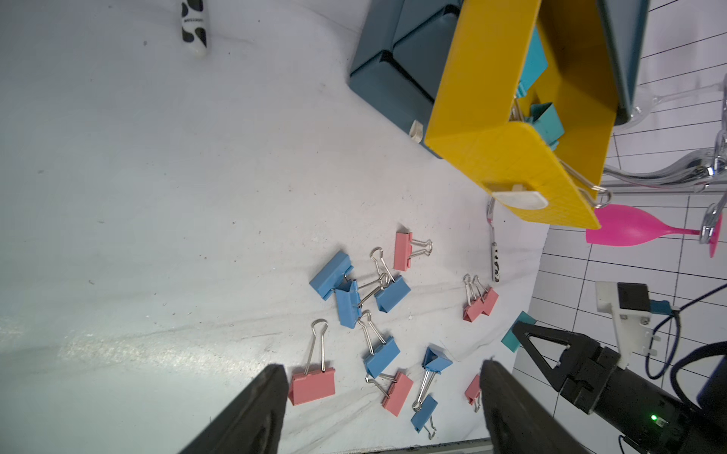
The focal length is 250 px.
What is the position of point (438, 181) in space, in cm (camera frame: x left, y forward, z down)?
(-10.3, 41.9, -7.2)

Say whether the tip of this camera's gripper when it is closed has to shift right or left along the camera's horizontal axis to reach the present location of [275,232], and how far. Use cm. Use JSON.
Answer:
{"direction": "left", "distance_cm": 10.3}

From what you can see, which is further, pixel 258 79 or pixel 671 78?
pixel 671 78

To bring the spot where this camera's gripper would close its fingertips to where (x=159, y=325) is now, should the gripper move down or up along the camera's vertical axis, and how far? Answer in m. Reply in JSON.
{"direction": "down", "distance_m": 0.025}

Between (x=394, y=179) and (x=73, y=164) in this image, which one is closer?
(x=73, y=164)

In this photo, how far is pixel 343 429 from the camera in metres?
0.340

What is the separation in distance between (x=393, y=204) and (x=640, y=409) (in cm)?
31.6

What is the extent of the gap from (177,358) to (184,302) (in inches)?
1.79

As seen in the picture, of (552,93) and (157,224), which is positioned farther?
(552,93)

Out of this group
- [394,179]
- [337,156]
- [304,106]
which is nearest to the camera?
[304,106]

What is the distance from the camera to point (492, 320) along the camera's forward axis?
22.69 inches

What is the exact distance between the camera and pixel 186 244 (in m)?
0.217

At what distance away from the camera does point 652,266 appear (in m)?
0.623

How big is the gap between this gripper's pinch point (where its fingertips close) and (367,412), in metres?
0.334

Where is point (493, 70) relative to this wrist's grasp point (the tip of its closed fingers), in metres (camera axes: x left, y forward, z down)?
(-0.065, 0.047, -0.133)

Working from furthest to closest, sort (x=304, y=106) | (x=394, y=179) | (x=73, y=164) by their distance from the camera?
(x=394, y=179) > (x=304, y=106) > (x=73, y=164)

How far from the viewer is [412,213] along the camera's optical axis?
1.268ft

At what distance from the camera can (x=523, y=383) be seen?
710mm

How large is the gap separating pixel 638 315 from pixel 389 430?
13.88 inches

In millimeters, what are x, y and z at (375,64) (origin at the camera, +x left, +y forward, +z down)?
(0, 252, -151)

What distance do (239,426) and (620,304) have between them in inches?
13.64

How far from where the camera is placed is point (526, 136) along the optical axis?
132 mm

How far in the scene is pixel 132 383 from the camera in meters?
0.204

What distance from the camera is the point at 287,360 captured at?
283 mm

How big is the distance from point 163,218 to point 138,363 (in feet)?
0.363

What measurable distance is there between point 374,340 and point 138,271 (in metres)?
0.271

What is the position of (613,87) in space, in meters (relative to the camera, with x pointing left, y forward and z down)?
(-0.234, 0.251, -0.130)
